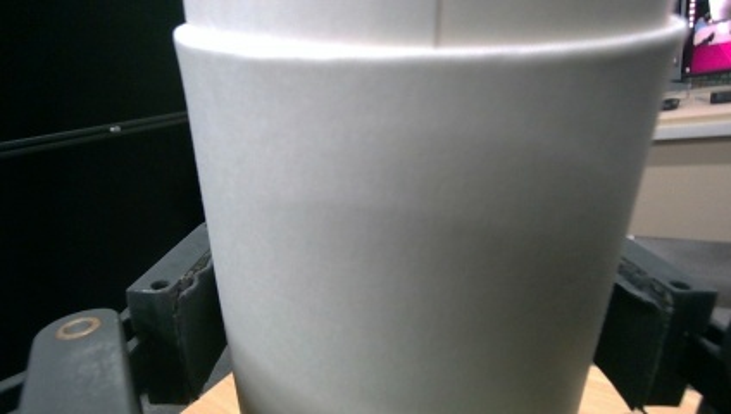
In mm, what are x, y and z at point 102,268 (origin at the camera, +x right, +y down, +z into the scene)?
(-869, 204, 1233)

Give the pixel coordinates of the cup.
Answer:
(421, 225)

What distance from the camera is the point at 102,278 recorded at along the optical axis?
4.063 ft

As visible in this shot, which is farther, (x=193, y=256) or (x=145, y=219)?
(x=145, y=219)

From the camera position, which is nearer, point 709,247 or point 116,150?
point 116,150

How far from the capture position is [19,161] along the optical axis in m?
1.022

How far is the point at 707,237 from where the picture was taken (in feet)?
3.973

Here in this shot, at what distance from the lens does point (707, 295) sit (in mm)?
63

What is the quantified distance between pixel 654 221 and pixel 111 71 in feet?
6.065

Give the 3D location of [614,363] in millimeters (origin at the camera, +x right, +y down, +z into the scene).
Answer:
(51, 32, 77)

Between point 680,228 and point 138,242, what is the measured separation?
6.080 ft

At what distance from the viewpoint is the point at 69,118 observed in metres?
1.084

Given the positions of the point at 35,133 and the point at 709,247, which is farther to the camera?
the point at 709,247

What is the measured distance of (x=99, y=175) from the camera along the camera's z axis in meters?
1.176

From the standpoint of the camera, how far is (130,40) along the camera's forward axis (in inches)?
46.01

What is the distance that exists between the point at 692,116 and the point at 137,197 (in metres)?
1.820

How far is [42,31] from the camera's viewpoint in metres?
1.000

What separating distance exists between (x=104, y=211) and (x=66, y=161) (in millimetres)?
188
